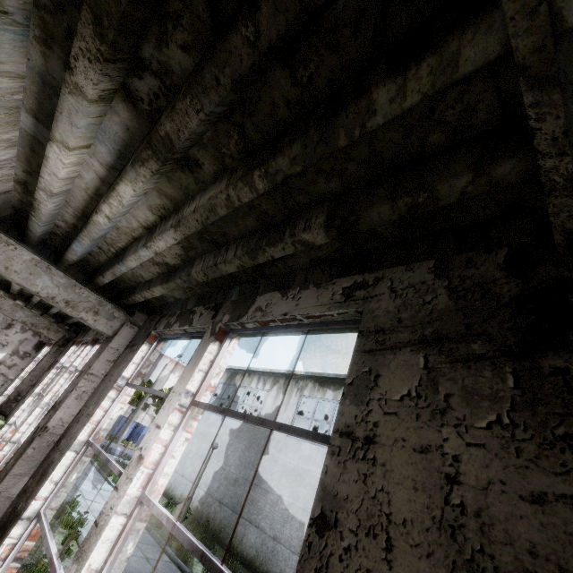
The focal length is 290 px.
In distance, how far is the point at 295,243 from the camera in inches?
84.4

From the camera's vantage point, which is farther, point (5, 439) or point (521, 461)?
point (5, 439)

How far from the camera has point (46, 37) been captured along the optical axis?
5.72 feet

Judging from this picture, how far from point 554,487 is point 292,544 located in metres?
13.3

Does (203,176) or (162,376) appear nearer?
(203,176)

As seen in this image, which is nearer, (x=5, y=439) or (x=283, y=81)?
(x=283, y=81)

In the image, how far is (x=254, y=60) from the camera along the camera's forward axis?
1280 millimetres

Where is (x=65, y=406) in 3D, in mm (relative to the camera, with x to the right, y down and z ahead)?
(-3211, 1739, 4168)

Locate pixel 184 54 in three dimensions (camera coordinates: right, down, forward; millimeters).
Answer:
(-542, -1239, 1528)

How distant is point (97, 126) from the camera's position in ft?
7.00

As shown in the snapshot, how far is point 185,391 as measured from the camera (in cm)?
272

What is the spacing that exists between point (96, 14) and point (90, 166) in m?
1.50

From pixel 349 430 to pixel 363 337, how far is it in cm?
54

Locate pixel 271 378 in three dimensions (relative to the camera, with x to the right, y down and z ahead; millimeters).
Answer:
(-889, 5525, 17250)

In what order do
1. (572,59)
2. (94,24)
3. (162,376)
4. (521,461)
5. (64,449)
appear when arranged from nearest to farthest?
(572,59), (521,461), (94,24), (64,449), (162,376)

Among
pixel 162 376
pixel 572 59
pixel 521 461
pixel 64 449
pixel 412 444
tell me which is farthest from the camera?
pixel 162 376

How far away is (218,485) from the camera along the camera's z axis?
577 inches

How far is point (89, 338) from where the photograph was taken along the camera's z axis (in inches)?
301

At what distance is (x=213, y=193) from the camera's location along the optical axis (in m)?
2.10

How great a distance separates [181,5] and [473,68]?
1.34 metres

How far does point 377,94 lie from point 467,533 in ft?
5.47

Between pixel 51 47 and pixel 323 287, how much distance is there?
239 centimetres

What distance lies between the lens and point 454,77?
1081mm
